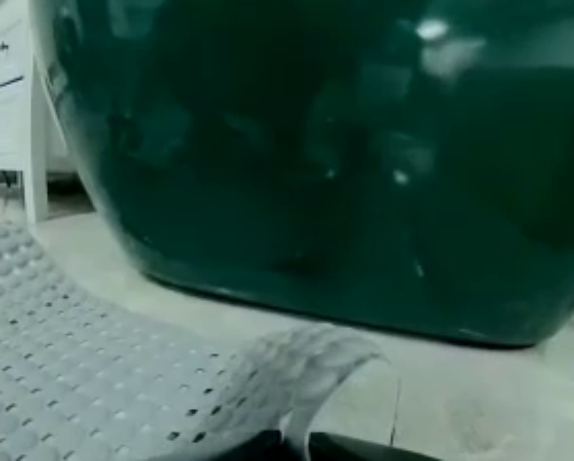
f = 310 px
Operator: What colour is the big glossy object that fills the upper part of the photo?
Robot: Dark green.
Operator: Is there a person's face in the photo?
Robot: No, there isn't.
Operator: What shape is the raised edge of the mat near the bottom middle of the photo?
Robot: It is curled up into a curved arch.
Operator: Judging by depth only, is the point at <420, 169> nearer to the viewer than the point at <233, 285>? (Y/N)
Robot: Y.
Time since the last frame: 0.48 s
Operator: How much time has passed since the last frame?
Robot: 0.48 s have passed since the last frame.
